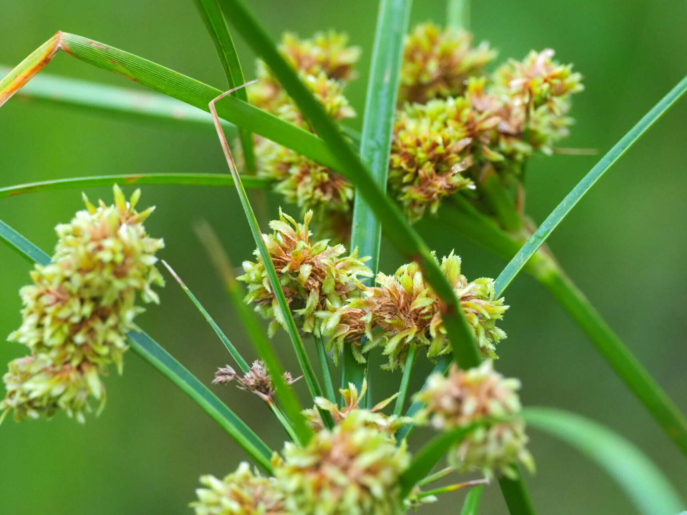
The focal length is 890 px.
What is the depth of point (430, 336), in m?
0.107
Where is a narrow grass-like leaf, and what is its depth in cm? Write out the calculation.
Pixel: (272, 282)
Edge pixels: (214, 100), (329, 427)
Apparent size = √((329 - 214)² + (427 - 100)²) = 347 px
True size ≈ 4.0 cm
Distance from the camera = focal length · true size / apparent size = 890 · 4.0 / 347 = 10.3 cm
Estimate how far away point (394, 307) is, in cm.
10.7
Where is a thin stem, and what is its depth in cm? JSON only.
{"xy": [405, 380], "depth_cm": 10.1}
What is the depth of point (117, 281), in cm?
9.4
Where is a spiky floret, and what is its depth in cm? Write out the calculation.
Pixel: (82, 307)
Edge pixels: (31, 415), (138, 191)
Apparent size = √((138 - 31)² + (415 - 191)²) = 248 px
True size ≈ 2.7 cm
Distance from the camera = focal length · true size / apparent size = 890 · 2.7 / 248 = 9.7 cm
